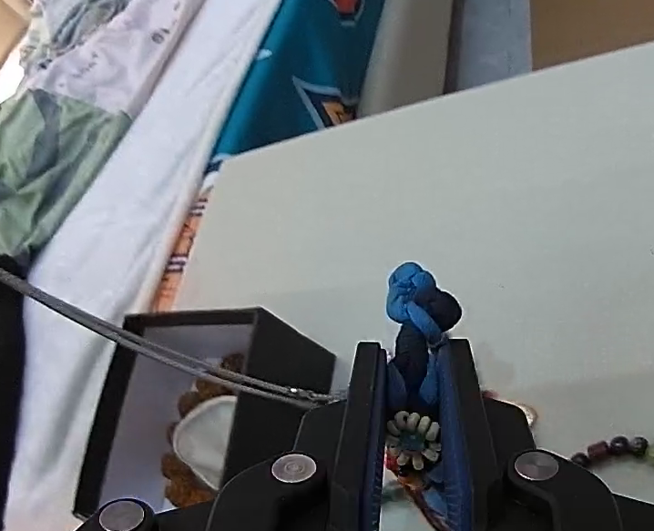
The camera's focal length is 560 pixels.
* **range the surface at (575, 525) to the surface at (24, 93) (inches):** 34
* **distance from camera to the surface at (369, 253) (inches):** 12
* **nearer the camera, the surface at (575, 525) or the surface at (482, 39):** surface at (575, 525)
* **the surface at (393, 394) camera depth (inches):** 5
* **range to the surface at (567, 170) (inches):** 10
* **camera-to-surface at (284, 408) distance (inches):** 9
